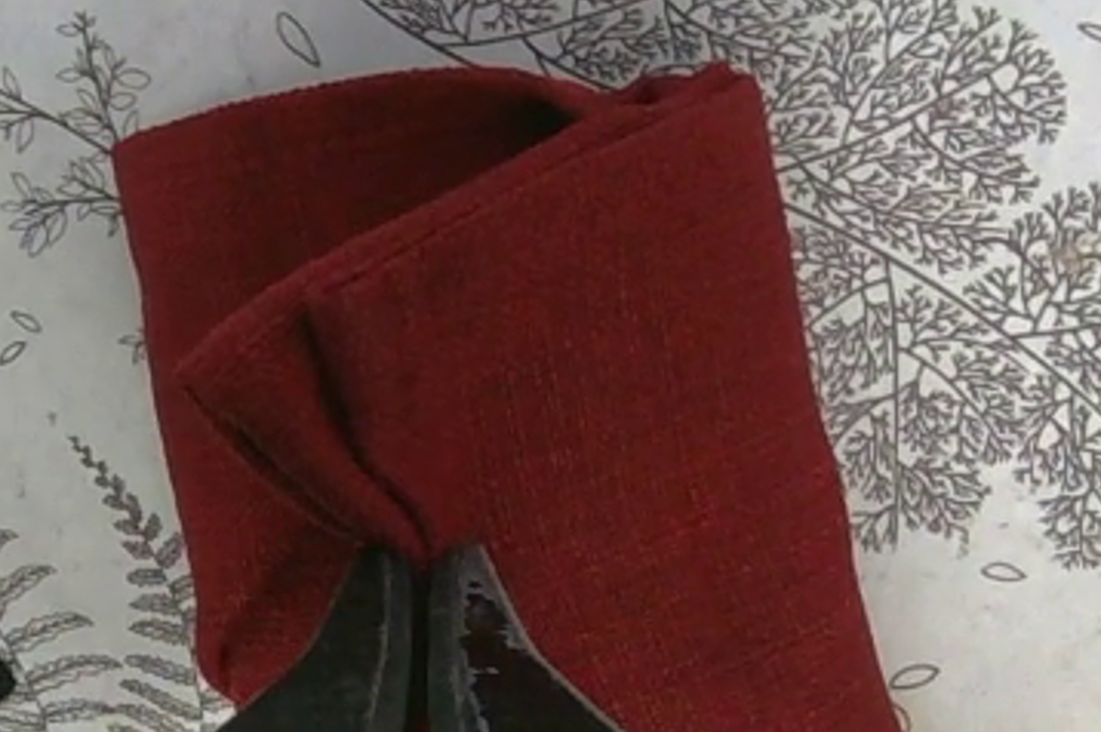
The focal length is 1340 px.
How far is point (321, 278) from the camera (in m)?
0.141
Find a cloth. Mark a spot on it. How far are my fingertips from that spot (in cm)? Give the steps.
Where the fingertips would meet: pixel (423, 576), depth ~ 14.9 cm
Cloth: pixel (478, 336), depth ~ 14.8 cm
Ahead = object depth - fingertip depth = 14.8 - 14.9 = -0.1 cm
Right of the fingertips ~ 0.6 cm
Down from the fingertips ~ -2.7 cm
Total distance = sqrt(ahead**2 + right**2 + down**2) = sqrt((-0.1)**2 + 0.6**2 + (-2.7)**2) = 2.8 cm
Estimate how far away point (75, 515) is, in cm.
20.3
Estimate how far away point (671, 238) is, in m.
0.154
